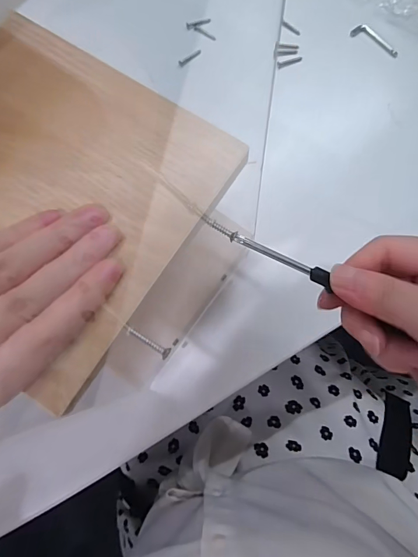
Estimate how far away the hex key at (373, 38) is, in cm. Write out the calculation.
Edge pixels: (350, 30), (397, 54)
Physical size: about 5.8 cm
Apparent size = sqrt((397 - 350)^2 + (54 - 30)^2) = 53 px
Focal length: about 380 px
Depth = focal length * physical size / apparent size = 380 * 5.8 / 53 = 41.6 cm
